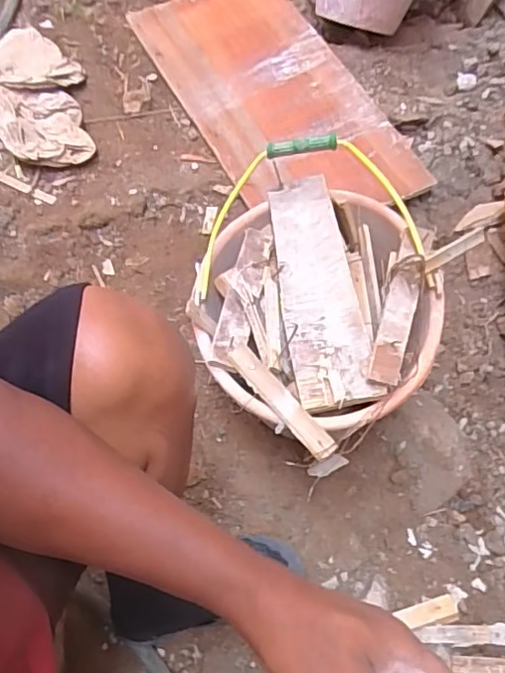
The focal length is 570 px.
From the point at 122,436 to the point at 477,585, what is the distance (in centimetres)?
59.5

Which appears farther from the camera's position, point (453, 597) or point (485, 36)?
point (485, 36)

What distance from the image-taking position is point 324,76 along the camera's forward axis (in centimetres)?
123.4

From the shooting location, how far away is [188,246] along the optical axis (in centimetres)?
102.3

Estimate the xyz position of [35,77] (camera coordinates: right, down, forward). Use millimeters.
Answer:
(-426, -490, 1197)

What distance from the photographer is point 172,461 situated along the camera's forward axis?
0.448 metres

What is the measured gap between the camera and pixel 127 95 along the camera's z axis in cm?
122.5

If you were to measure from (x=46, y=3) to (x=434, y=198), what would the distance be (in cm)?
98.8

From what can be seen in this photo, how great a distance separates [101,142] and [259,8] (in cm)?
48.5

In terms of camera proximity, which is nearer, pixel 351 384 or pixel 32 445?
pixel 32 445

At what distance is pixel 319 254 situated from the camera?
0.716 m

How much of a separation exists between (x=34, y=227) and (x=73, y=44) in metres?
0.502

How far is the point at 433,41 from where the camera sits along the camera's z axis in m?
1.386

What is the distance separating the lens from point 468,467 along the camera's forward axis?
2.735 feet

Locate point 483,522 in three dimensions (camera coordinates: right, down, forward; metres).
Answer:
(0.331, 0.271, 0.802)

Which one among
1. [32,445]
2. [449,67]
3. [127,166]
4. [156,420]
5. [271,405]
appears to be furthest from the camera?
[449,67]

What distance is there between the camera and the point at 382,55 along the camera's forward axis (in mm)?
1317

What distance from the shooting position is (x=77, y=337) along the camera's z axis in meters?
0.378

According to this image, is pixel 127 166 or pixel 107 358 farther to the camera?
pixel 127 166

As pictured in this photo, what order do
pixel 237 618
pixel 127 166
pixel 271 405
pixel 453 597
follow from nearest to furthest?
pixel 237 618, pixel 271 405, pixel 453 597, pixel 127 166

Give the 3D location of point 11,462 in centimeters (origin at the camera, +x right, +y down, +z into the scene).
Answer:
(-13.9, 7.4, 31.5)

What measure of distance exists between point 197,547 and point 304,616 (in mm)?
71

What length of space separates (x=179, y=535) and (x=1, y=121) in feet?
3.472
